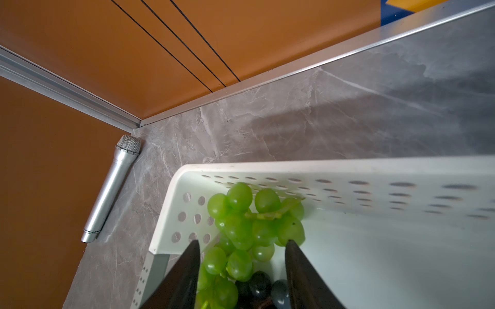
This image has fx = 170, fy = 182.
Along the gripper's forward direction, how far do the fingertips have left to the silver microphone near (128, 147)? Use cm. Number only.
29
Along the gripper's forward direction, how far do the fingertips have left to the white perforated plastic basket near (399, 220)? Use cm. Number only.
2
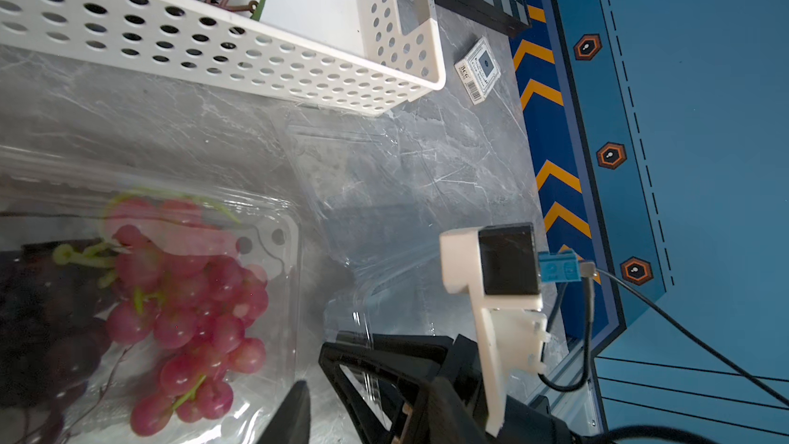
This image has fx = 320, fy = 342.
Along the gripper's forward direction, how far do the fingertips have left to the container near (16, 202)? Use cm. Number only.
8
